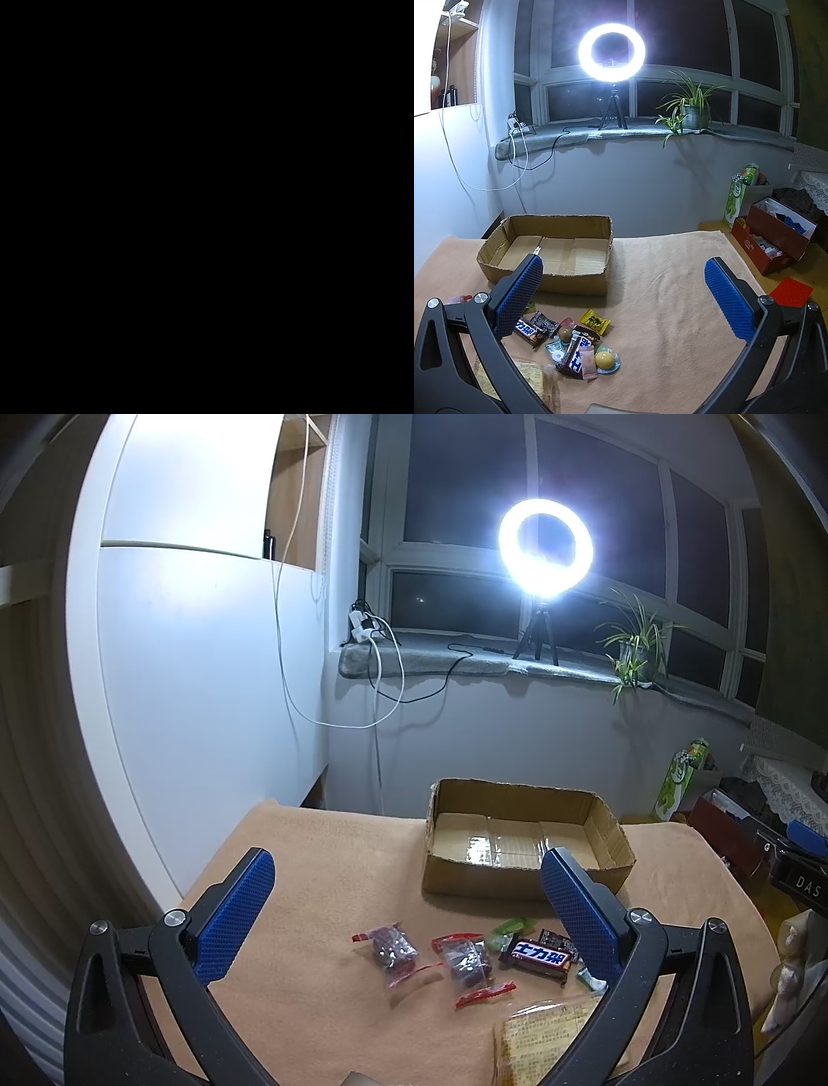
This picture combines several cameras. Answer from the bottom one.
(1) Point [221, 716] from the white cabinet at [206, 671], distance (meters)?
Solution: 0.068 m
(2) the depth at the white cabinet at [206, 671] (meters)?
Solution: 0.330 m
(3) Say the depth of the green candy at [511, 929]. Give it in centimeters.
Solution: 28.8 cm
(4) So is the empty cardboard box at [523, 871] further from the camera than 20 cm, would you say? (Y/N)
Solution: Y
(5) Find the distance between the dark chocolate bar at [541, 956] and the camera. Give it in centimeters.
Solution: 24.2 cm
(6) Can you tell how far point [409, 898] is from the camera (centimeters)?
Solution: 33.5 cm
